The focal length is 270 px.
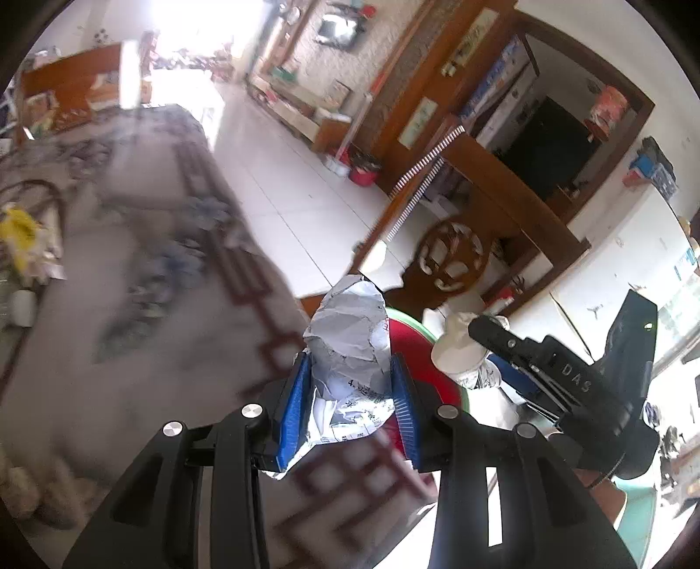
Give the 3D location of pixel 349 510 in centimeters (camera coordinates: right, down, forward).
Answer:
(0.0, 15.9, 15.3)

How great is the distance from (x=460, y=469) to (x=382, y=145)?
8.097ft

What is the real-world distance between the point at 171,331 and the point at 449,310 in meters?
1.68

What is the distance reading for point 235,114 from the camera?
2.26 metres

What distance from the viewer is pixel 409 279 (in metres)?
0.65

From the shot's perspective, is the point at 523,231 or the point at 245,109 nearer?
the point at 523,231

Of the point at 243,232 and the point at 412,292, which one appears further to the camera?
the point at 412,292

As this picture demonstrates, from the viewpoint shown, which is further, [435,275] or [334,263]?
[334,263]

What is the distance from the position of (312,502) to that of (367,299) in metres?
0.15

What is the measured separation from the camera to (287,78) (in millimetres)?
2577

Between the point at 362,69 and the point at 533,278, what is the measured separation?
8.017ft

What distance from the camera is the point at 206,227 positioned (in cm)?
26.4

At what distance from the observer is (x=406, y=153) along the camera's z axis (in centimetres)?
200.8

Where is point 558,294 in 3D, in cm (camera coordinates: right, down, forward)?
(102.5, -0.4, 103.1)

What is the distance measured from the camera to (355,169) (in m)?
2.09

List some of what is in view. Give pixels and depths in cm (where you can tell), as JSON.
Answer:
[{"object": "crumpled silver-white wrapper", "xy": [350, 342], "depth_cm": 11.7}, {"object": "grey patterned cloth", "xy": [153, 272], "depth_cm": 20.5}, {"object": "yellow packet", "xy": [17, 231]}, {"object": "bin", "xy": [406, 342], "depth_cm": 44.2}, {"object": "small white jar", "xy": [22, 306]}]

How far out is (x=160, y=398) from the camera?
0.495 ft

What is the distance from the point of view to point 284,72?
2.55 metres
